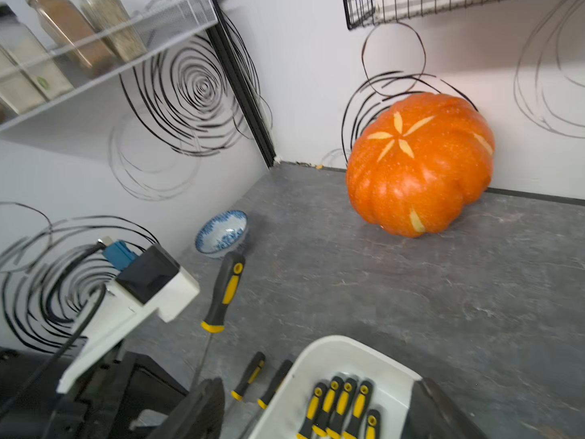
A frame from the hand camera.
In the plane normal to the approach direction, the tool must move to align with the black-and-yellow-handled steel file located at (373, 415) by 61 mm to the right and 207 mm down.
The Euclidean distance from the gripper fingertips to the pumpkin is 341 mm.
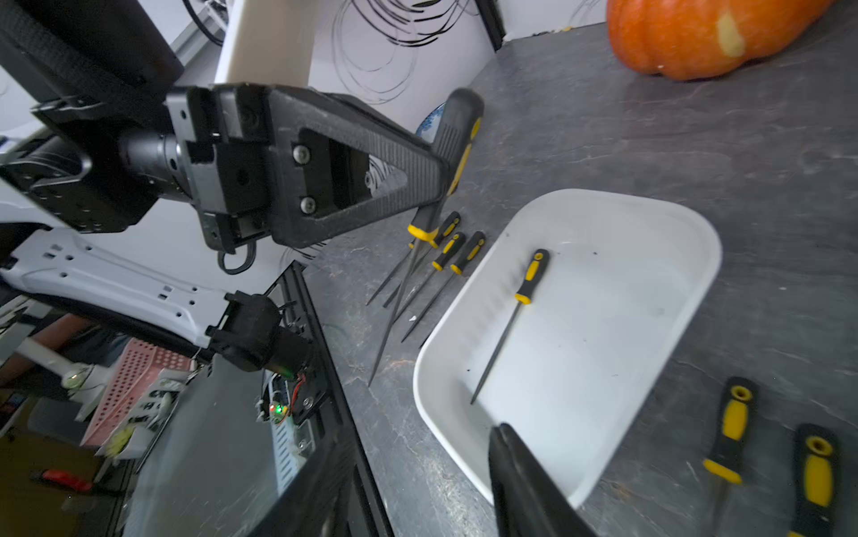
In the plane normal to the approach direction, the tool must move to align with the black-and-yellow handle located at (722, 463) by 185 mm to the right and 95 mm down.
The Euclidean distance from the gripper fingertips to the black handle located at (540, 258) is 270 mm.
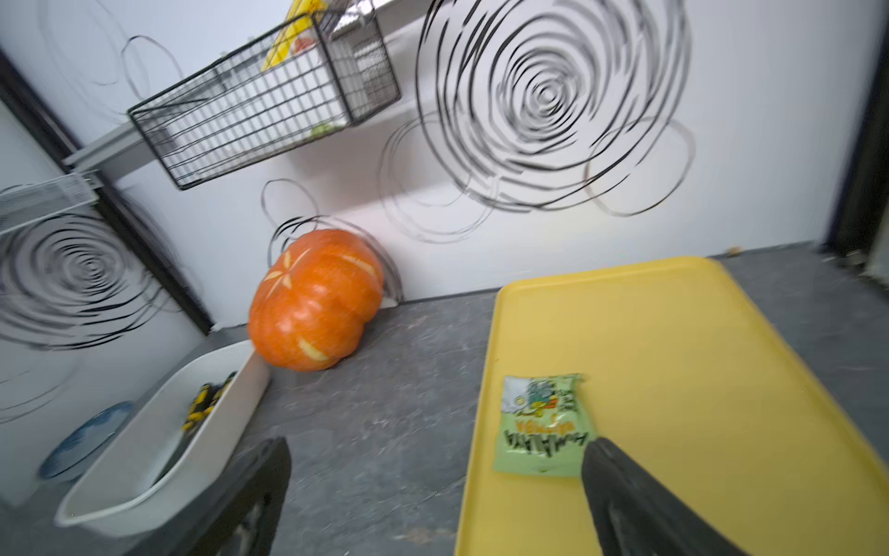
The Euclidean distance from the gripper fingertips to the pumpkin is 370 mm.
